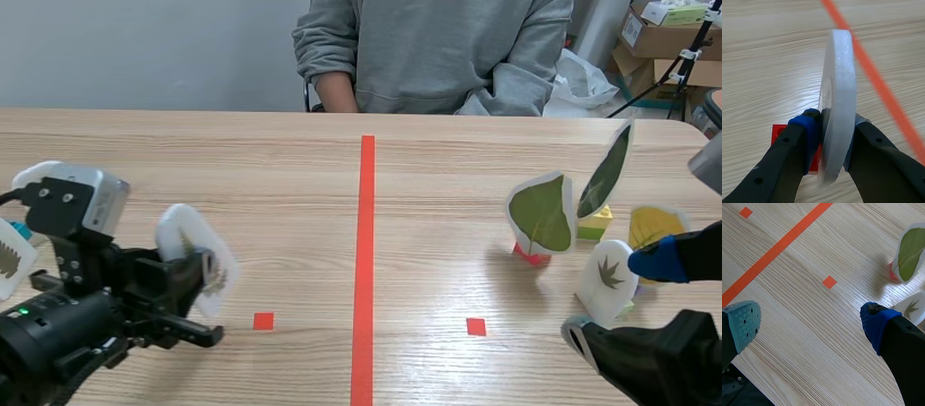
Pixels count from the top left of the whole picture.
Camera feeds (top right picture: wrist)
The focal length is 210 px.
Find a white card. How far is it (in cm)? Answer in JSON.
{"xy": [838, 95], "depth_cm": 10.7}
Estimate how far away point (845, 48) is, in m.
0.117
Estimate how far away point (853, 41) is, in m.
0.312
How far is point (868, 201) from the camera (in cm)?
11.6
